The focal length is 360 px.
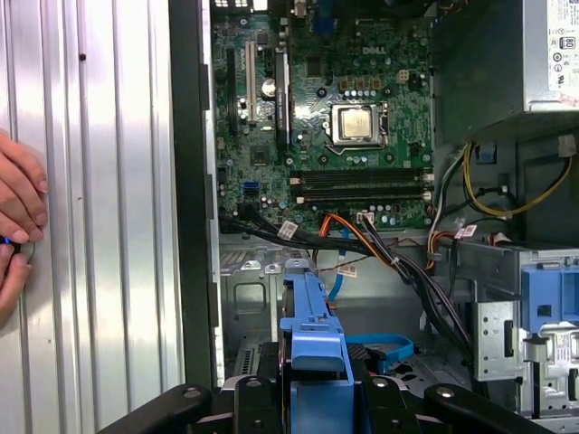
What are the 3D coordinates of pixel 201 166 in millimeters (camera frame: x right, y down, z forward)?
(-59, -38, 246)

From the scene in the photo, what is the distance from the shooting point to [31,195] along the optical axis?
1.293ft

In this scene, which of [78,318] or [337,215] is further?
[78,318]

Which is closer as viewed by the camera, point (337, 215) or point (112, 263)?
point (337, 215)

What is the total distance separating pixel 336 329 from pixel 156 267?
0.338 meters

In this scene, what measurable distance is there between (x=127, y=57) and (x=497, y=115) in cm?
39.6

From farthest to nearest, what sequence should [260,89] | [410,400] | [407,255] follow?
[407,255] → [260,89] → [410,400]

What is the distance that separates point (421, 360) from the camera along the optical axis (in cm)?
40.8

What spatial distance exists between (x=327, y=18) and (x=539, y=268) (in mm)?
321

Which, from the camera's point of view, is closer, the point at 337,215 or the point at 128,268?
the point at 337,215

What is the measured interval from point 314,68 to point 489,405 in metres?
0.380

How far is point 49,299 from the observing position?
41.7 cm

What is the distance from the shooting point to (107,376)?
1.391ft

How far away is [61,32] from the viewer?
1.344 feet

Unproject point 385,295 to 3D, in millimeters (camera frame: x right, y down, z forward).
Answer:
(119, 89, 436)

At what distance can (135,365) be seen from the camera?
16.75 inches

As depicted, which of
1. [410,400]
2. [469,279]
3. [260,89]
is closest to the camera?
[410,400]

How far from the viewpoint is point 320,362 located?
12.1 cm

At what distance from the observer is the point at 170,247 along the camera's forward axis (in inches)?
16.59

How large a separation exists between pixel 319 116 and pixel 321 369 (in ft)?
1.097

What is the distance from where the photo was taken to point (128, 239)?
0.419 m

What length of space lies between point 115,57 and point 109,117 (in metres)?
0.071

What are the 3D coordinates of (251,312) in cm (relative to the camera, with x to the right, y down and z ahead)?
(-4.2, 10.6, 42.3)
